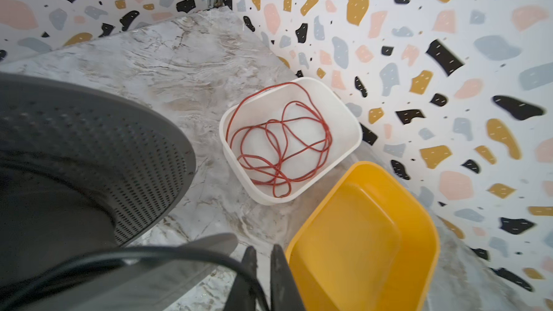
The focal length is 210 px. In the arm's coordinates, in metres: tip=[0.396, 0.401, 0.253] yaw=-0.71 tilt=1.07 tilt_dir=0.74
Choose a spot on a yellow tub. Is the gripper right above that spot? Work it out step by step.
Yellow tub: at (363, 251)
Where the gripper would land: (222, 278)
Offset right in the image ≈ 0.223 m
Offset up in the image ≈ 0.036 m
Image right, in the arm's axes = (cos(yaw), sin(yaw)) = (cos(-0.71), sin(-0.71)) = (0.758, -0.652)
Image up, in the arm's axes = (-sin(yaw), cos(yaw)) = (0.652, 0.758)
Move = offset right * image right + offset up * image up = 0.223 * (0.758, -0.652) + 0.036 * (0.652, 0.758) = (0.193, -0.118) m
Target = tip + move = (0.396, 0.401) + (0.193, -0.118) = (0.589, 0.283) m
Length of the move = sqrt(0.193^2 + (-0.118)^2) = 0.226 m
Lined up (within 0.02 m)? 0.226 >= 0.02, so no
